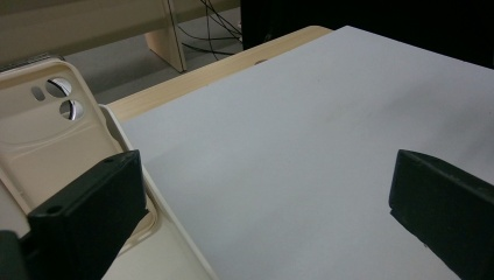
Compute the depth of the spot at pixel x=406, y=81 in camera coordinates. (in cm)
42.4 centimetres
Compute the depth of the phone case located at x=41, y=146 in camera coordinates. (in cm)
20.8 centimetres
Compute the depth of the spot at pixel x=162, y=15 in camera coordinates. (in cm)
153.4 centimetres
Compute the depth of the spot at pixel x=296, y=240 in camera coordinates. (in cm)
23.7 centimetres
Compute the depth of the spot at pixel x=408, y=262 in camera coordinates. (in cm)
22.0 centimetres
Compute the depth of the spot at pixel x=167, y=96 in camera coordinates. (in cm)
45.6 centimetres
